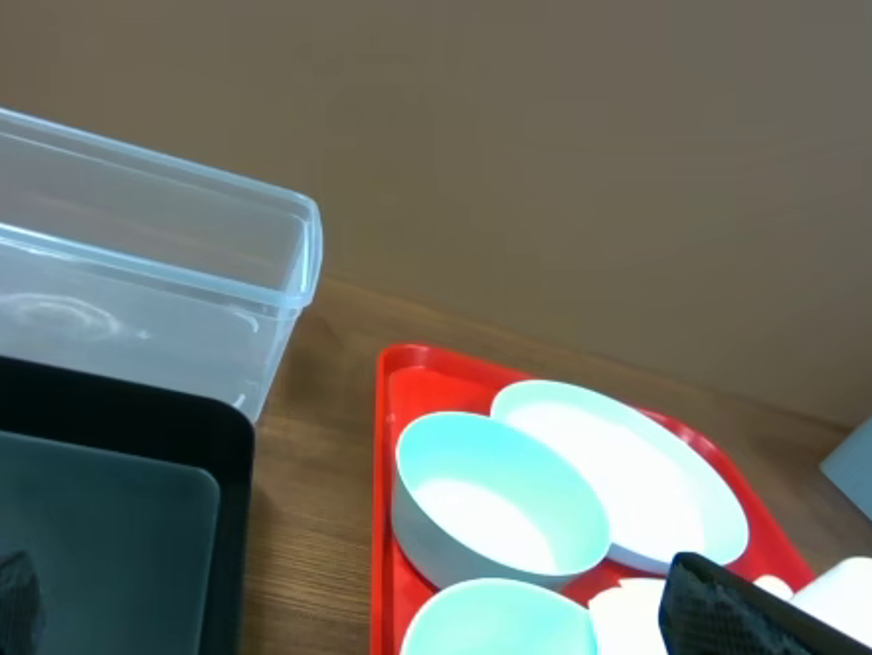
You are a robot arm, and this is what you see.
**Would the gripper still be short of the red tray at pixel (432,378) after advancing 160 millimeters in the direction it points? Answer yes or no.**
yes

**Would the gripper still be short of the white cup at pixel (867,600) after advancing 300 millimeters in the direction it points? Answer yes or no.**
no

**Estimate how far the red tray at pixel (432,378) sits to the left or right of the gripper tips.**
About 5.9 centimeters right.

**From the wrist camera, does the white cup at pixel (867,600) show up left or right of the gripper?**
Right!

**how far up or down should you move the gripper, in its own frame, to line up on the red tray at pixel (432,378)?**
Go 16.6 centimeters down.

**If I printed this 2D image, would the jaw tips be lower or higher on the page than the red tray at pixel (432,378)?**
The jaw tips are lower in the 2D image.

